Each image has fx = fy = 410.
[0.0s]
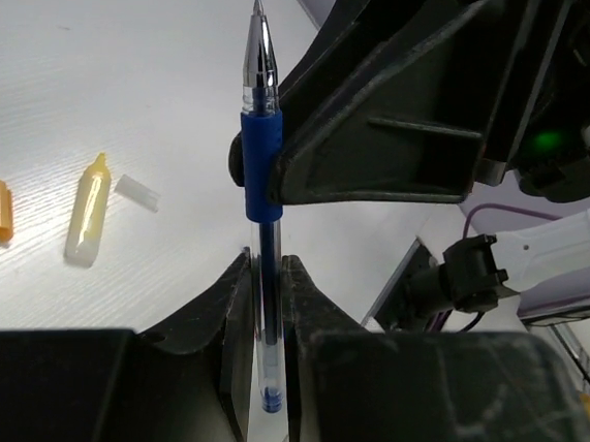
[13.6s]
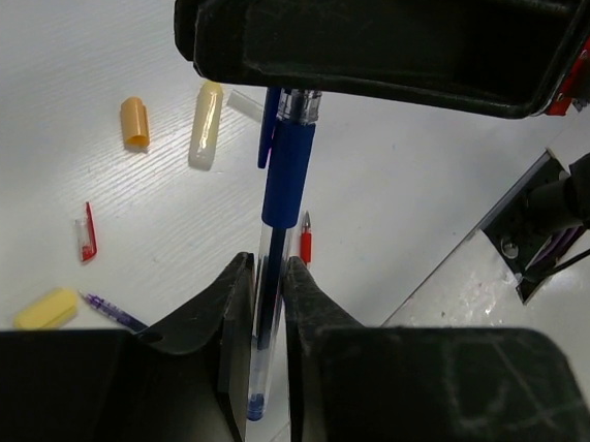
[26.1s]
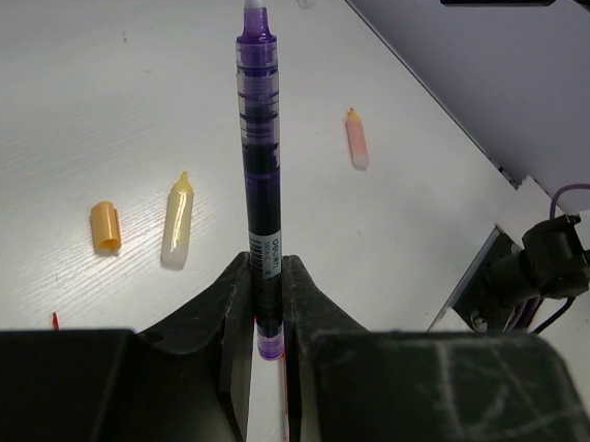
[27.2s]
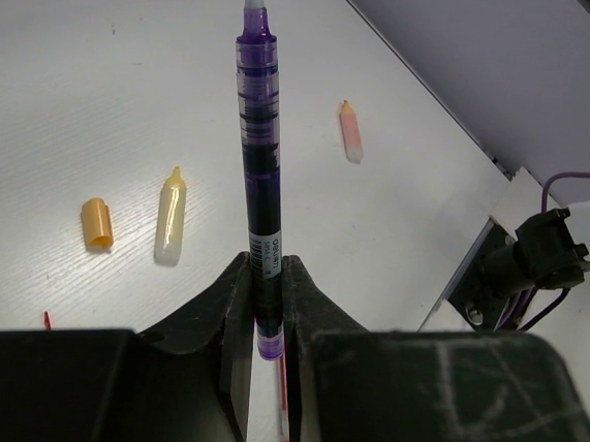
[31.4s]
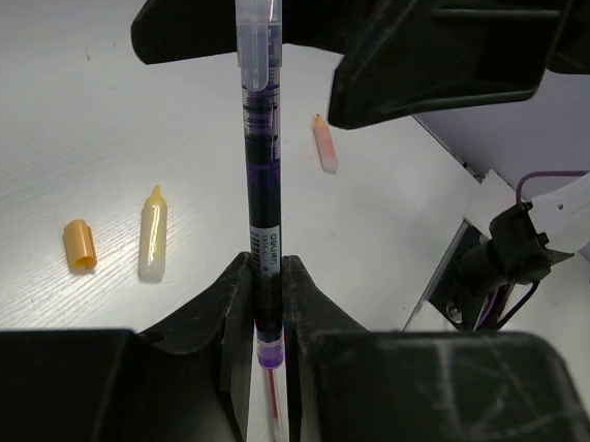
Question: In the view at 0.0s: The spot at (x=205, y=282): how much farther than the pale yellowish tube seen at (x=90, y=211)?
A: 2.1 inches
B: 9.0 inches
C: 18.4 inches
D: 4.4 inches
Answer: A

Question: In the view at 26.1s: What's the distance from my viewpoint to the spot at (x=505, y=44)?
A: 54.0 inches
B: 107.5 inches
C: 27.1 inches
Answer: C

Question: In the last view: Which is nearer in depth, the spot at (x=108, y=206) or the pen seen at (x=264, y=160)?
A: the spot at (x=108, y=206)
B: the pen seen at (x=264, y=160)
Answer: B

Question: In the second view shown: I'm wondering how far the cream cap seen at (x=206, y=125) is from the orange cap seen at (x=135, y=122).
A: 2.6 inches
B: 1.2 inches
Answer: A

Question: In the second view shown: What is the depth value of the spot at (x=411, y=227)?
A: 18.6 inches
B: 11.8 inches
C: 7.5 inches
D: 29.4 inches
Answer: A

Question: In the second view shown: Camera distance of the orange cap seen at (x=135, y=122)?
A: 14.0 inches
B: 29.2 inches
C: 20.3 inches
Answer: A

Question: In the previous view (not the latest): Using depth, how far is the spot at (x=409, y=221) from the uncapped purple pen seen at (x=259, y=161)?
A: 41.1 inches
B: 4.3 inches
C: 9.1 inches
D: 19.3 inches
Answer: D

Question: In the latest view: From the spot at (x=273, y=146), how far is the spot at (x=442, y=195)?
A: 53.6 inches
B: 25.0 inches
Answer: B

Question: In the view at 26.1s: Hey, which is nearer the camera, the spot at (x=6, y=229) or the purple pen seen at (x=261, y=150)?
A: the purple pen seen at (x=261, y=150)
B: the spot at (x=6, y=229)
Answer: A

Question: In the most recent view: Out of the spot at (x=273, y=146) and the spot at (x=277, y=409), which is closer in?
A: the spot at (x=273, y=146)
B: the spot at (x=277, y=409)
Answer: A

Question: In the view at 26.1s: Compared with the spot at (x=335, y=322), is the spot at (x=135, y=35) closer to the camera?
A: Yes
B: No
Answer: B

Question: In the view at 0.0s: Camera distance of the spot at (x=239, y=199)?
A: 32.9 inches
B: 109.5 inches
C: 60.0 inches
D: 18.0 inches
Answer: D

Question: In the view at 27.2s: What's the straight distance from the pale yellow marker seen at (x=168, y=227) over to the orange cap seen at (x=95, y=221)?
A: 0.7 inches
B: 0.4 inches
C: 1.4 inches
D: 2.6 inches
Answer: D

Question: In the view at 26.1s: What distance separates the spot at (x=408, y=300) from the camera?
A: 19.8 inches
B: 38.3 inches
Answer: A

